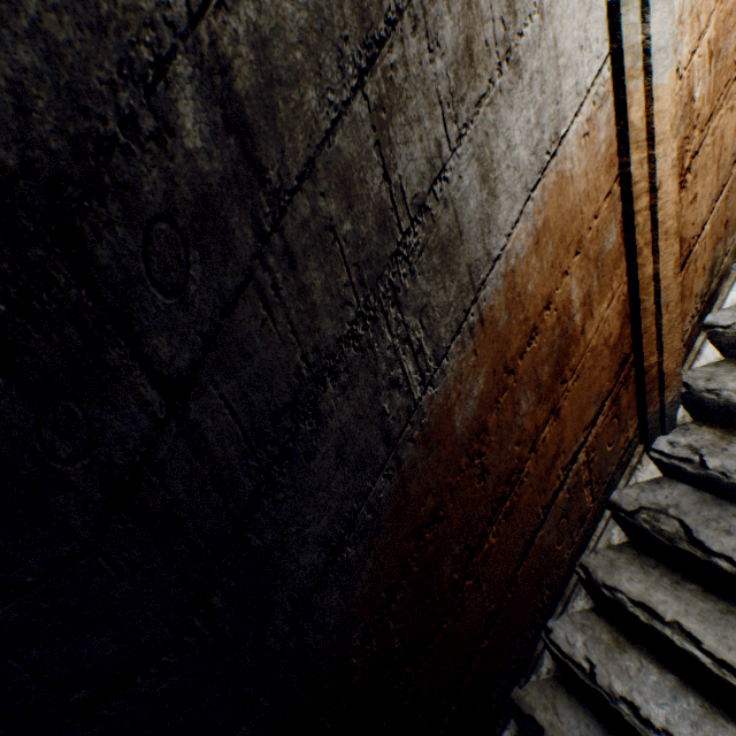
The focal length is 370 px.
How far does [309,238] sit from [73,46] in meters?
0.43

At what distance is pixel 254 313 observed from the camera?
762 millimetres

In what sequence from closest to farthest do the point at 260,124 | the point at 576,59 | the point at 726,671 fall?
the point at 260,124
the point at 576,59
the point at 726,671

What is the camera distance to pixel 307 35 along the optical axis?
674 millimetres

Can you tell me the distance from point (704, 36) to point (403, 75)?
1259 mm

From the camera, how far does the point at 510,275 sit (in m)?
1.07

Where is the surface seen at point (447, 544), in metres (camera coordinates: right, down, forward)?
(0.26, 0.57, 1.18)

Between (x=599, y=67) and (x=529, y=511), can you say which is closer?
(x=599, y=67)

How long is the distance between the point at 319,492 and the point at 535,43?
1.28 m

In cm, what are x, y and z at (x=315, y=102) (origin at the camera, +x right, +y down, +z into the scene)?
(-10, -52, 72)

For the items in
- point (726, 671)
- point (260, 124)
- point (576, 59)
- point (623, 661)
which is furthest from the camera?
point (623, 661)

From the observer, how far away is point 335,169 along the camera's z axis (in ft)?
2.55

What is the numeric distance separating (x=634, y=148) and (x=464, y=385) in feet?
3.03

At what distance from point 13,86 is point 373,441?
34.2 inches

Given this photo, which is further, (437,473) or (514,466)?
(514,466)

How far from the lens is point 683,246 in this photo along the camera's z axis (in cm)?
145

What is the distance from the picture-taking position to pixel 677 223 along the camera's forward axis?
4.39ft

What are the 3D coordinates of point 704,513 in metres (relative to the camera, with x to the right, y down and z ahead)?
(1.25, 0.54, 1.37)

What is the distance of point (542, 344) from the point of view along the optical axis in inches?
47.0

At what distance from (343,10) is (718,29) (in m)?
1.48

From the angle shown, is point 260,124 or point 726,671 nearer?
point 260,124

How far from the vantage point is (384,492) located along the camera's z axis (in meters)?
1.02

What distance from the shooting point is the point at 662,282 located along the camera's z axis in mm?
1328
